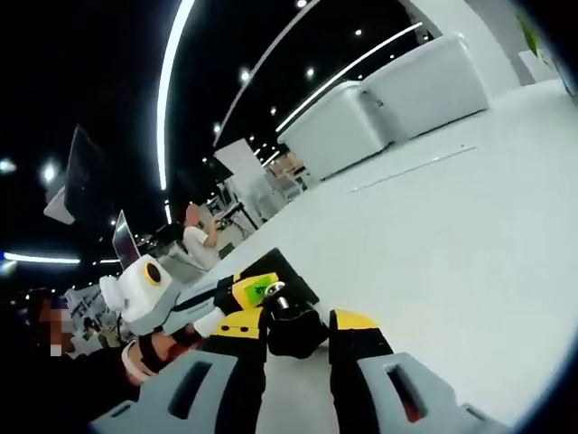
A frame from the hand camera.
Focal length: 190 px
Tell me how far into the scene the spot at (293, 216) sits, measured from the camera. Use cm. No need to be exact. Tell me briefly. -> It's about 55 cm away.
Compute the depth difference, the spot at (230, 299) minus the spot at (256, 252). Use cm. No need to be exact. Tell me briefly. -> My estimate is -29 cm.
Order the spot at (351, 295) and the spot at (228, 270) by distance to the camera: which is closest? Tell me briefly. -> The spot at (351, 295) is nearer the lens.
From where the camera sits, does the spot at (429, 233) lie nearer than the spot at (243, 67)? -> Yes
